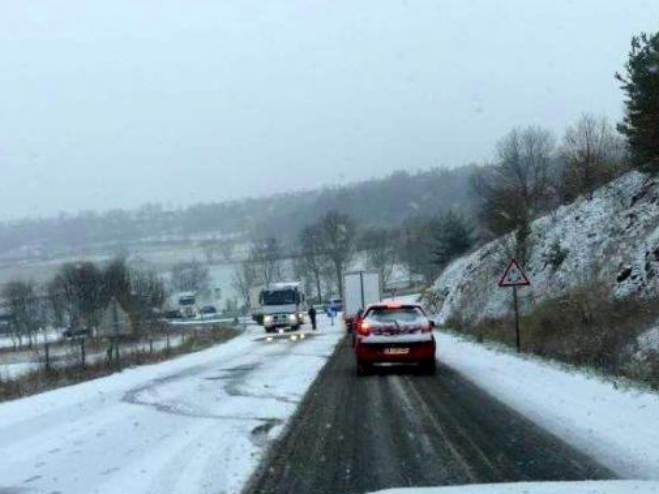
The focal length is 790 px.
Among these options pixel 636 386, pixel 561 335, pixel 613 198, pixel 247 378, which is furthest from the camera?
pixel 613 198

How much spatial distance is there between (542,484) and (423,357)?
11.2 m

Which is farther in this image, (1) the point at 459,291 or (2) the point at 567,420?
(1) the point at 459,291

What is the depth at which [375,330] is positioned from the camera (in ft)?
58.7

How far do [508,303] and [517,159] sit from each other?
35320mm

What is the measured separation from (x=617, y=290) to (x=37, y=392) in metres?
19.7

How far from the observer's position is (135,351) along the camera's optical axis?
3217cm

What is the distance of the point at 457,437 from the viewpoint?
9407 mm

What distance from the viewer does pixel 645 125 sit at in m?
26.2

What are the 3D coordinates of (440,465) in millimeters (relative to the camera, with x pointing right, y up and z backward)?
(1107, -2184, -7777)

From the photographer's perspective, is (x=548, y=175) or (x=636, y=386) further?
(x=548, y=175)

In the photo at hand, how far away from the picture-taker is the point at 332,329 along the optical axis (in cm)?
5205

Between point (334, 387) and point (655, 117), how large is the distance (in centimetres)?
1515

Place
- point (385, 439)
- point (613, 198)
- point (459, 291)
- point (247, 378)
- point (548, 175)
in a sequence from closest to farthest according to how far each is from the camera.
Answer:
point (385, 439)
point (247, 378)
point (613, 198)
point (459, 291)
point (548, 175)

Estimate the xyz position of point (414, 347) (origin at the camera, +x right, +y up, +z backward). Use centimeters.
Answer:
(192, -227, -1765)

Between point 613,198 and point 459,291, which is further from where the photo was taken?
point 459,291

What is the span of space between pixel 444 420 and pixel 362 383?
5.59 meters

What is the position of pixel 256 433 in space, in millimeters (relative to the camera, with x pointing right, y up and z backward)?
(-952, -2455, -10460)

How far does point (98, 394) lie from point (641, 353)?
1145cm

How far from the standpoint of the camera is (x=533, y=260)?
4569 cm

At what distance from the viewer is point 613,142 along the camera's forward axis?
6221 cm

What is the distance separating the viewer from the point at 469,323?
42.6 meters

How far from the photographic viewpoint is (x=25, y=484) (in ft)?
26.5
